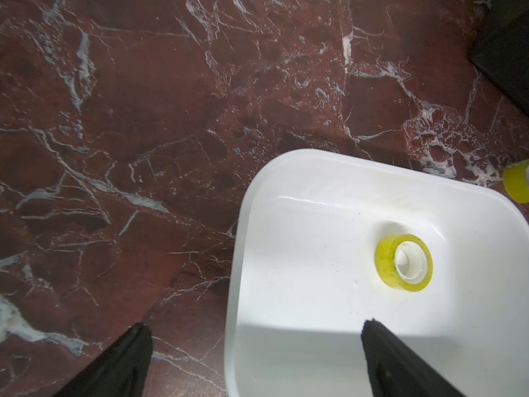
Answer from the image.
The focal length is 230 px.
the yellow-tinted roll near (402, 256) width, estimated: 5.5 cm
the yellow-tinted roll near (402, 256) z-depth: 22.6 cm
